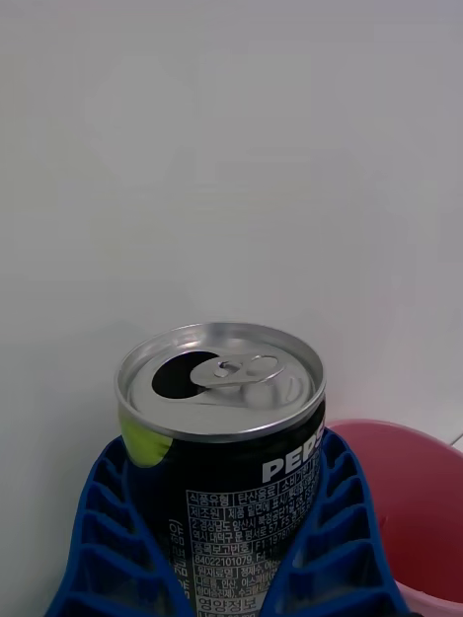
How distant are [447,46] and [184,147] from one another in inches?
9.20

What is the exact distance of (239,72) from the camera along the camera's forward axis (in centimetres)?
18.5

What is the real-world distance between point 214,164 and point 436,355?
0.40m

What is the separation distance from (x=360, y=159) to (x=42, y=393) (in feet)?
0.78

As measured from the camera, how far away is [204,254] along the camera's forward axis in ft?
0.68

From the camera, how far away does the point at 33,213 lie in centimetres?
14.9

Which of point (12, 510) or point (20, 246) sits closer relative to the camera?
point (20, 246)

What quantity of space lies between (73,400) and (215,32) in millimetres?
182

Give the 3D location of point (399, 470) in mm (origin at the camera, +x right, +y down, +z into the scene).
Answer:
(155, 150, 357)

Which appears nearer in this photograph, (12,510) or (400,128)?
(12,510)

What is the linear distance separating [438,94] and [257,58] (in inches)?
7.05

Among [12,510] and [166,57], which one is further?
[12,510]

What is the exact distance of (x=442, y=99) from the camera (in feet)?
0.96

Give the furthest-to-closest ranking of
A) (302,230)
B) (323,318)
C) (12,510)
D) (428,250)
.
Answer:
(428,250), (323,318), (302,230), (12,510)

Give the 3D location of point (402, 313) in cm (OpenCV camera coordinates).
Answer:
(16.4, 0.5, 37.2)

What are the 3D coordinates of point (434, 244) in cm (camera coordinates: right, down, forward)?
(19.3, -6.1, 36.7)

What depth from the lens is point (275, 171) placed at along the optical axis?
218 millimetres

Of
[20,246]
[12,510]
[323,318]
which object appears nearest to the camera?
[20,246]

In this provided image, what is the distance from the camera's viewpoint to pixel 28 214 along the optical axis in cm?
14.9

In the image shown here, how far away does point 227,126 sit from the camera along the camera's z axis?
0.19 metres

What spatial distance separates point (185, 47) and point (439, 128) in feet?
0.77

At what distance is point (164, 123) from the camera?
170 millimetres

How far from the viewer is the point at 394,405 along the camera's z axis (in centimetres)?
43.5
